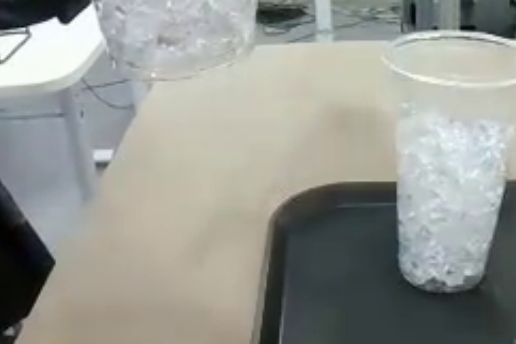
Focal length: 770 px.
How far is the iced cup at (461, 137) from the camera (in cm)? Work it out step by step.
Actual size ~ 15.8 cm
Opposite edges: (461, 33), (461, 289)
Size in pixels = 289 - 33 = 256 px
Depth = focal length * actual size / size in pixels = 770 * 15.8 / 256 = 47.5 cm
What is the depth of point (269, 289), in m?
0.47
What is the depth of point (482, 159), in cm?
42.4
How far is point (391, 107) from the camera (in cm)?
73.7
